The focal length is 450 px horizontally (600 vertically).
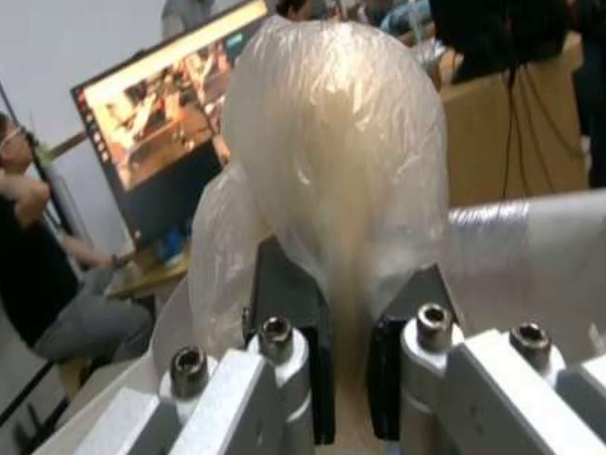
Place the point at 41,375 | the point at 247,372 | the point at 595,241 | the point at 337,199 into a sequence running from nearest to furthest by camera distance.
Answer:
1. the point at 247,372
2. the point at 337,199
3. the point at 595,241
4. the point at 41,375

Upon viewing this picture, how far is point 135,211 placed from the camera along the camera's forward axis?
1.194 meters

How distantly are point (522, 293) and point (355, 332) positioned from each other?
0.520 feet

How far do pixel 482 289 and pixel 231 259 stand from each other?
0.163 metres

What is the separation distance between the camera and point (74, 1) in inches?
120.04

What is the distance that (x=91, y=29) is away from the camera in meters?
3.134

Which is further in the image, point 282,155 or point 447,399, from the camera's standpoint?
point 282,155

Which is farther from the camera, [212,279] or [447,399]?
[212,279]

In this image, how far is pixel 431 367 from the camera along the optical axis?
0.099 metres

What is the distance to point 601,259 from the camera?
0.708 ft

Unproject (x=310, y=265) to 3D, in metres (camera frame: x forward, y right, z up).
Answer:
(0.123, 0.002, -0.008)

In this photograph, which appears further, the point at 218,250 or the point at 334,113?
the point at 218,250

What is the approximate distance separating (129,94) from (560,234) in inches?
46.36

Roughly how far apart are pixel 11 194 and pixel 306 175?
2135mm

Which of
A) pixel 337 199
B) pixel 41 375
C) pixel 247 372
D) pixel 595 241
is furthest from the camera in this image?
pixel 41 375

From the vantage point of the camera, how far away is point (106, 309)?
6.598 ft

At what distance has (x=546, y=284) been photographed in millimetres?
234

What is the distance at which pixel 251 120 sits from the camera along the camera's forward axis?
0.440 ft

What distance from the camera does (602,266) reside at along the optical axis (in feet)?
0.705

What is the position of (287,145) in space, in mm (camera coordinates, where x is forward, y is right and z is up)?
(124, -4, 17)

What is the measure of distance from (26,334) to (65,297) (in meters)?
0.194

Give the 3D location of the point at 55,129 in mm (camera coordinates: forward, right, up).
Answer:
(2801, -1576, 467)
